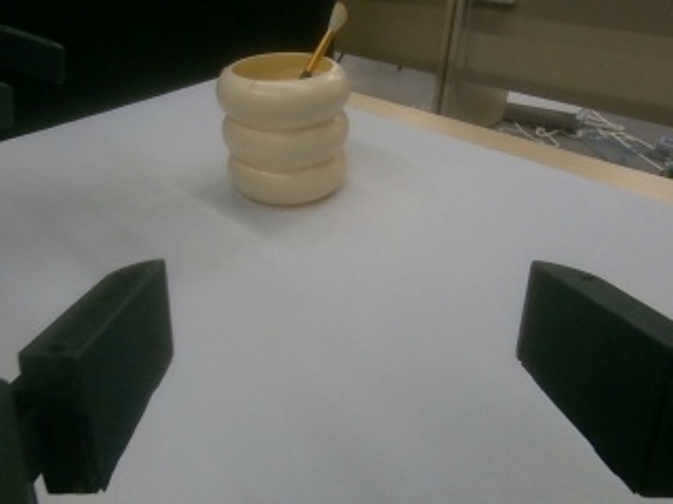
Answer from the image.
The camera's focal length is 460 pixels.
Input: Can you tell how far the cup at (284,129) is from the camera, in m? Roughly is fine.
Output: 0.33 m.
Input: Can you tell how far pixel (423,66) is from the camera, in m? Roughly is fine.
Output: 1.82 m.
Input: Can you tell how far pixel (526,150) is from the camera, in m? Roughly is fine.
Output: 0.51 m.
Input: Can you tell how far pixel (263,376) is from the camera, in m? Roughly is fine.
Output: 0.24 m.
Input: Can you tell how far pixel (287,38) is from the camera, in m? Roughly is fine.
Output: 1.27 m.
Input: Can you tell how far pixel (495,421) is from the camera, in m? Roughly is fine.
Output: 0.22 m.
